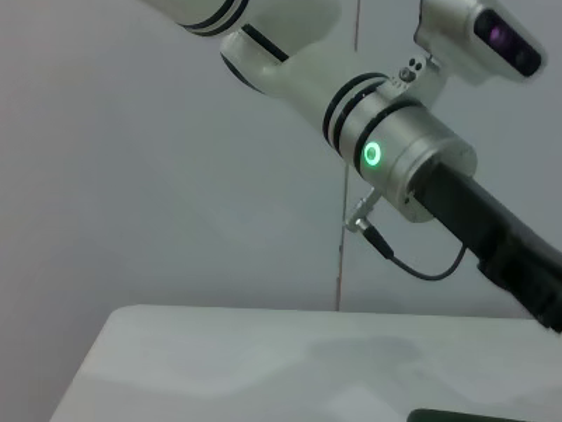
Estimate the depth separation of point x=192, y=255 relative to point x=202, y=393. Answer in cm. Leave out the unit.
Answer: 18.5
Estimate the depth separation of point x=100, y=167 relative to point x=132, y=397. Answer in cm. Leave out the unit.
Answer: 17.5
What's the distance to point x=145, y=377 from the camera position in cm? Leave out the unit.
Answer: 69.6
How far does the camera sit from point x=456, y=369 in cm? Leave out the unit.
Answer: 72.7
Depth reading at point x=325, y=401 in cm? Leave out the unit.
Answer: 66.7
How far is point x=325, y=401 away from point x=145, y=377 in cm? Leave out the unit.
Answer: 14.9
